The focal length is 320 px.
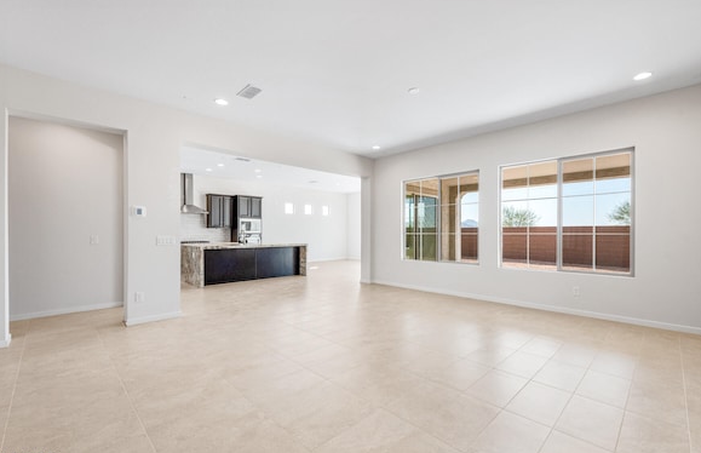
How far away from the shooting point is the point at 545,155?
4.92 m

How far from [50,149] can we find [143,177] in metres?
1.74

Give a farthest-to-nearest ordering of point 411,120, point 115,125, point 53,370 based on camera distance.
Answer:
point 411,120 → point 115,125 → point 53,370

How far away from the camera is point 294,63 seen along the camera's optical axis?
3.39 metres

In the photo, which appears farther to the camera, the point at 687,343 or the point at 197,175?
the point at 197,175

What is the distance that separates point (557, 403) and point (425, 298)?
362 centimetres

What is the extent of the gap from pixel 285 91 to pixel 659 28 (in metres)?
3.67

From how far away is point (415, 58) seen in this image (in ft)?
10.6

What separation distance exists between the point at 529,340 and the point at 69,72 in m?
5.82

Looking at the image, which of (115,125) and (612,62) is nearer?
(612,62)

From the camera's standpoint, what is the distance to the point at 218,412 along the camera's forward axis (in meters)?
2.18

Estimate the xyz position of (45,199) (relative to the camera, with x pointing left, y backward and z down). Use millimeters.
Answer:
(4356, -4806, -384)

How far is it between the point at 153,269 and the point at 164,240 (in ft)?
1.34

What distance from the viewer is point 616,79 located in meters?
3.58

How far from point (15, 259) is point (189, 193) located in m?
5.82

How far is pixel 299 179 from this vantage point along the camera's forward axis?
1119cm

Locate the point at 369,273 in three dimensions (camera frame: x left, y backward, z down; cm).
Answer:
(-47, -765, 111)

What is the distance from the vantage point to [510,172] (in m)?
5.51

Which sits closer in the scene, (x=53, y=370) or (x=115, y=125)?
(x=53, y=370)

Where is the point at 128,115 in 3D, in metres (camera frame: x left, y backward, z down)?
(2.81, -4.26, -1.41)

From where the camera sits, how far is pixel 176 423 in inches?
81.5

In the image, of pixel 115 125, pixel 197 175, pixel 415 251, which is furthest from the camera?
pixel 197 175

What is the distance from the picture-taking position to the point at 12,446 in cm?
188
